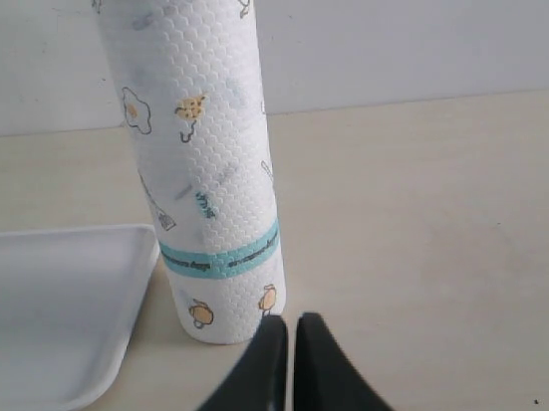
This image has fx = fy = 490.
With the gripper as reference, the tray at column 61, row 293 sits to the left.
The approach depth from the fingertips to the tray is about 26 centimetres.
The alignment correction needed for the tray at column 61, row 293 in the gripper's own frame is 19 centimetres left and 13 centimetres down.
